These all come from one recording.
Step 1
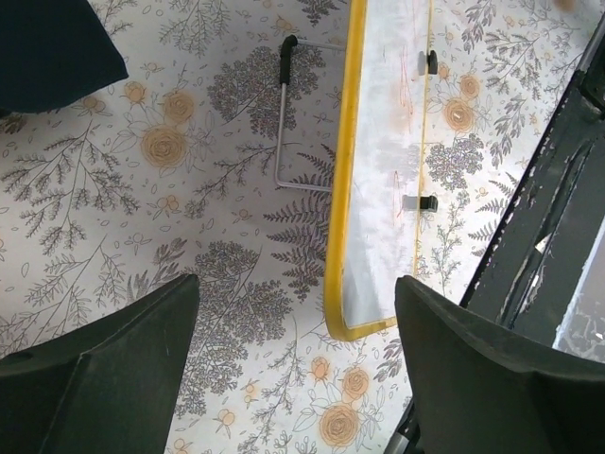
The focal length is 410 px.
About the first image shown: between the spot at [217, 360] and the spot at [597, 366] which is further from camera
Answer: The spot at [217, 360] is further.
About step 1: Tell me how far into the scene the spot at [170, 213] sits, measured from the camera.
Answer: Close to 14.1 inches.
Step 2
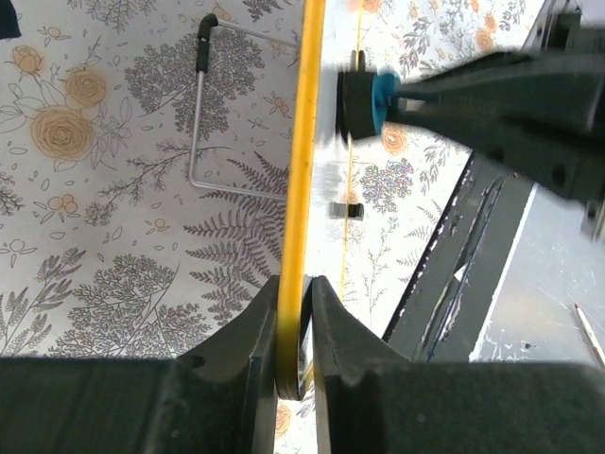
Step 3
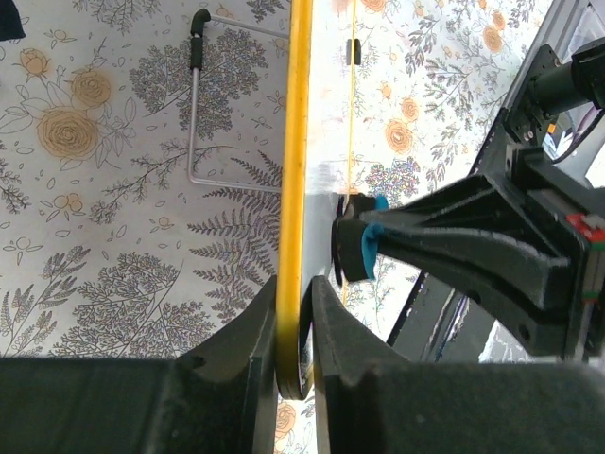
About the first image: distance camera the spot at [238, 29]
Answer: About 15.8 inches.
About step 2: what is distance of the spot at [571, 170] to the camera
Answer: 6.0 inches or so.
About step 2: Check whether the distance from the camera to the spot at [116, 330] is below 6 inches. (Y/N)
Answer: N.
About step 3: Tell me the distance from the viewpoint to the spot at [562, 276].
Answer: Its depth is about 6.2 inches.
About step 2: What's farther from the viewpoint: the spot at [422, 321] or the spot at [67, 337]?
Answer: I think the spot at [422, 321].
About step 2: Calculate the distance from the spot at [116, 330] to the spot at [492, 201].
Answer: Roughly 18.6 inches in a straight line.
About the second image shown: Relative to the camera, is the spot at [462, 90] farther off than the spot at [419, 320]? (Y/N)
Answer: N.
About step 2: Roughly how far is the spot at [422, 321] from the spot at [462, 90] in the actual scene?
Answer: It's about 12.4 inches.
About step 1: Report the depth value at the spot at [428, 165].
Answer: Roughly 17.5 inches.
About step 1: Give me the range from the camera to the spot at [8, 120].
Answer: The depth is 13.1 inches.
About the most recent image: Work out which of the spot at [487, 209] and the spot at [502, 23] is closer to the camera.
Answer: Closer: the spot at [487, 209]
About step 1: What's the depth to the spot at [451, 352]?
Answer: It's about 3.7 inches away.
